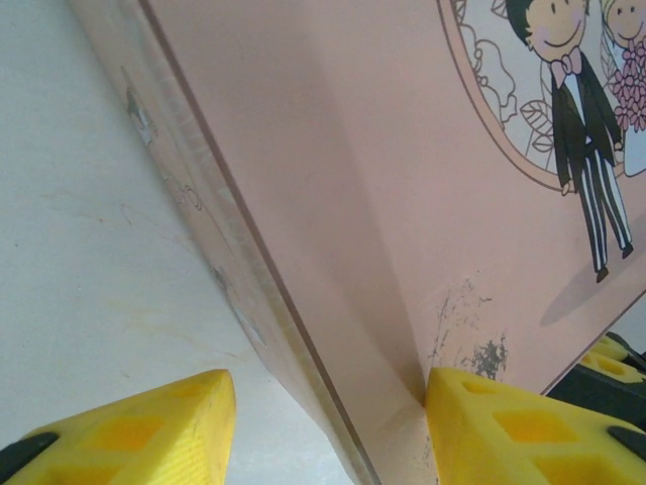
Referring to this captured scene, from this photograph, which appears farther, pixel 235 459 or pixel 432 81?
pixel 235 459

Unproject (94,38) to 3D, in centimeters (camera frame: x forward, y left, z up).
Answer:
(11.8, 6.9, 6.1)

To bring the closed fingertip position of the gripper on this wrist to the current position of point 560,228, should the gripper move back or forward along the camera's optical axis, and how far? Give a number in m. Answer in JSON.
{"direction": "forward", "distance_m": 0.020}

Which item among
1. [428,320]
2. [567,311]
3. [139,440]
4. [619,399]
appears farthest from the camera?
[619,399]

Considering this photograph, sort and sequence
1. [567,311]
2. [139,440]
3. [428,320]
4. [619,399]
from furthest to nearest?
[619,399], [567,311], [428,320], [139,440]

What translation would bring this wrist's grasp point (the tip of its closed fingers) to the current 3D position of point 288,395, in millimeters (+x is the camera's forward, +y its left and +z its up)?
(78, 17, -32)

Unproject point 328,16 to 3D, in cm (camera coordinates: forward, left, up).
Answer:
(7.4, -0.1, 4.2)

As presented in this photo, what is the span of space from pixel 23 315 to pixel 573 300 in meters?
0.17

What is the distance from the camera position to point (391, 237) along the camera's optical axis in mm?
86

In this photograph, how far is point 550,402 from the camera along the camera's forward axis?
0.235ft

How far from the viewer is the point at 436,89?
0.09m

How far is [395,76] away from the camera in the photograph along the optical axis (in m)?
0.08

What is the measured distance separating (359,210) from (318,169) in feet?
0.04

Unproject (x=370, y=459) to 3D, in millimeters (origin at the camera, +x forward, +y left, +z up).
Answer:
(89, -11, -49)

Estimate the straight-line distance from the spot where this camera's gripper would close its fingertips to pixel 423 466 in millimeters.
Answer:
31

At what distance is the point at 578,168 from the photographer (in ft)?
0.38

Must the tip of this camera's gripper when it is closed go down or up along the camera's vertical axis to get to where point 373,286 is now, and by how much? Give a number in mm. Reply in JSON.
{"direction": "up", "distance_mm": 25}

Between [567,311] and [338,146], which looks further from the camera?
[567,311]

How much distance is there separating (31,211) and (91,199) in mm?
17

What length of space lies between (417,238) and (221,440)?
0.199 feet

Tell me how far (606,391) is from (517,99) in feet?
0.39

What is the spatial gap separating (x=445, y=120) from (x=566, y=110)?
0.04 meters

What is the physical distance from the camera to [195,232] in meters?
0.14

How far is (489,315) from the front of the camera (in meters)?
0.10

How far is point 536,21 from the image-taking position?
10.1cm

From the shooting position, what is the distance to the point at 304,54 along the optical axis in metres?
0.07

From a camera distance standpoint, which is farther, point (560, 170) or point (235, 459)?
point (235, 459)
